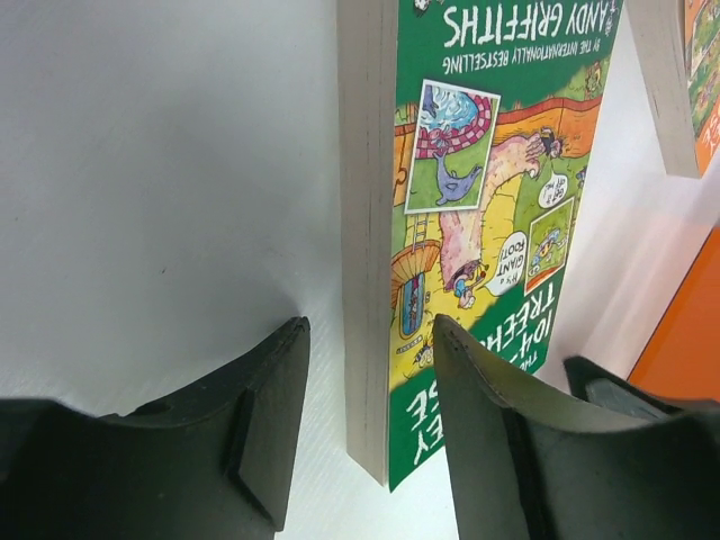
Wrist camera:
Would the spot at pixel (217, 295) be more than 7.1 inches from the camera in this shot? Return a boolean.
False
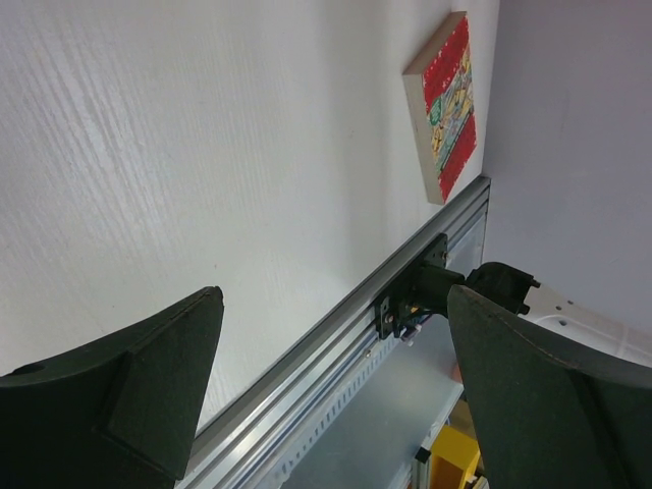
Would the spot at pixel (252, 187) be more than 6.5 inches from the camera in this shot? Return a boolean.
True
